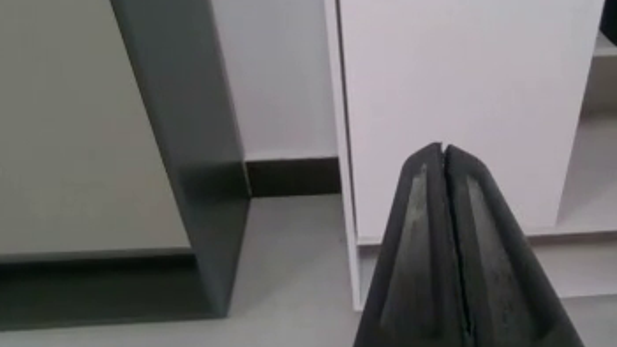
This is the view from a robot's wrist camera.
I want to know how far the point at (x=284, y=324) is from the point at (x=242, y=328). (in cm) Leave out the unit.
5.6
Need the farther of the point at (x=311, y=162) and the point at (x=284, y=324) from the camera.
point at (x=311, y=162)
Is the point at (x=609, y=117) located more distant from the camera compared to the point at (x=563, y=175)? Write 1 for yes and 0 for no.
1
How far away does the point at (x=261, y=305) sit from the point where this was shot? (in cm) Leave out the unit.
83.1
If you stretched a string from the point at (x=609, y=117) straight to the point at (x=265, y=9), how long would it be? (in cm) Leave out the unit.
50.7
